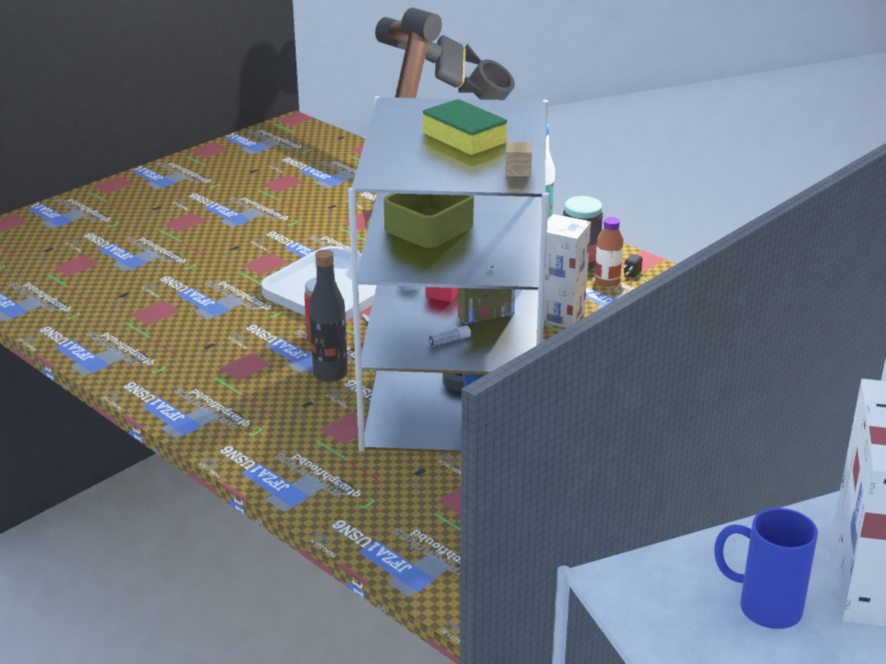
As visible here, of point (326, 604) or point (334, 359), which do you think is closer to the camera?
point (334, 359)

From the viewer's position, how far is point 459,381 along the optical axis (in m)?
2.234

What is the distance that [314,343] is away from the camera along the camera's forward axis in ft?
7.383

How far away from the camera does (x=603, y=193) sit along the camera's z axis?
15.469 ft

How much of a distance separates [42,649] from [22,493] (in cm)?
45.8

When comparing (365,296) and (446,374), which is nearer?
(446,374)

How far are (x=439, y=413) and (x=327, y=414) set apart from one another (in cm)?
18.3

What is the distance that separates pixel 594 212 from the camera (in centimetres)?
255.1

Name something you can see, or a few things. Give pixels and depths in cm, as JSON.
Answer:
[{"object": "sponge", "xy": [465, 126], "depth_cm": 197.1}, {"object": "box", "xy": [484, 303], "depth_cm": 213.4}]

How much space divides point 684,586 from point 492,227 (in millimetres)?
787

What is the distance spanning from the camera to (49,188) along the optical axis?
288.7 centimetres

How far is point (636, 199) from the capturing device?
467.3 cm

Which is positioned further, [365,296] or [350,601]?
[350,601]

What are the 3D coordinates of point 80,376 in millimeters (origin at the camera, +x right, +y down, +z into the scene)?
(-621, 76, 2293)

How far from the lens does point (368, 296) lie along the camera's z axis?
8.164 feet

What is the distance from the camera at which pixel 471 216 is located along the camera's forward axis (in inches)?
82.26

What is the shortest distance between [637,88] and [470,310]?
3.622 metres

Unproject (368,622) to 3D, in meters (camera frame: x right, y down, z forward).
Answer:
(-0.161, 0.625, 2.885)
